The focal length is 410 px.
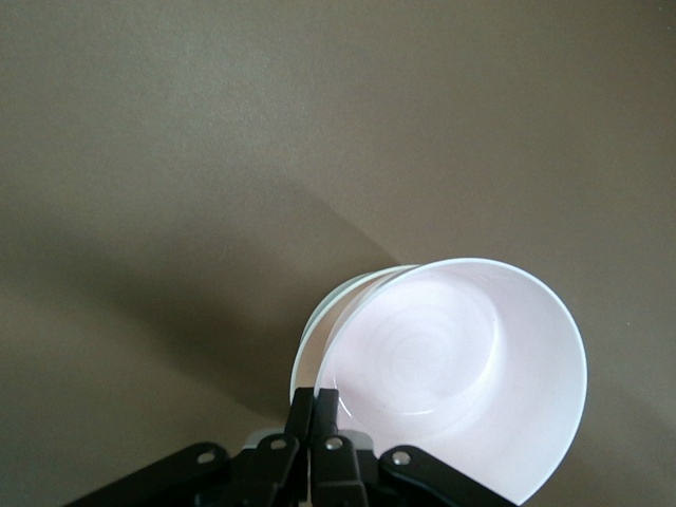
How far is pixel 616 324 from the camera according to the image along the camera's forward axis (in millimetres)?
292

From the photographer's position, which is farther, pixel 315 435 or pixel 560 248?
pixel 560 248

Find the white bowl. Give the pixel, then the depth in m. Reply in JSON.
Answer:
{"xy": [318, 322], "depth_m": 0.205}

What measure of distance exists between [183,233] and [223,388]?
8.8cm

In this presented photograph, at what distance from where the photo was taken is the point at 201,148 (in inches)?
8.13

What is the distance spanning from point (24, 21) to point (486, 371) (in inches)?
10.56

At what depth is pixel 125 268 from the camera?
0.675 feet

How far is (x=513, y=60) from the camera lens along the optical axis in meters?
0.24

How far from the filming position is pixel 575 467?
30.3 centimetres

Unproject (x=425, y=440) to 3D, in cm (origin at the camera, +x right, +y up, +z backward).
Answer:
(4.1, -9.0, -20.1)

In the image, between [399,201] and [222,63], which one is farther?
[399,201]

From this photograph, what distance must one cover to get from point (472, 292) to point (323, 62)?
141mm

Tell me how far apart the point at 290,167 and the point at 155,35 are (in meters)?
0.09

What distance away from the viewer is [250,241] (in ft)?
0.72

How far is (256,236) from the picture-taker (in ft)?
0.72

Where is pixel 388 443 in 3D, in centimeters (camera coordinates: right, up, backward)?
(2.3, -9.0, -19.9)

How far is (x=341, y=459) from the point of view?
11.0 centimetres

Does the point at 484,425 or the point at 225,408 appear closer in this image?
the point at 484,425
